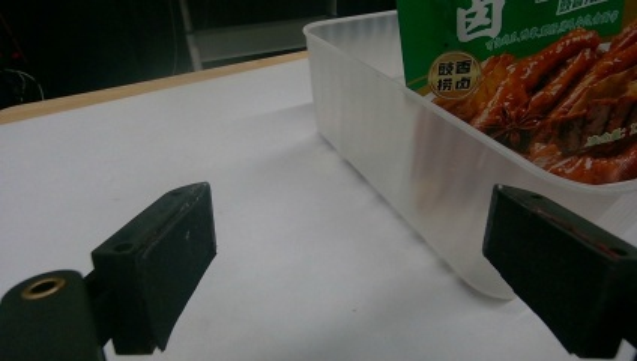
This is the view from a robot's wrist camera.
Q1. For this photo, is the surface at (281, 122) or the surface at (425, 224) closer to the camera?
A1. The surface at (425, 224)

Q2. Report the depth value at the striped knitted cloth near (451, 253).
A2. This photo doesn't show any striped knitted cloth.

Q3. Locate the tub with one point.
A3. (391, 151)

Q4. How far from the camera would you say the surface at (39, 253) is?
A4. About 224 mm

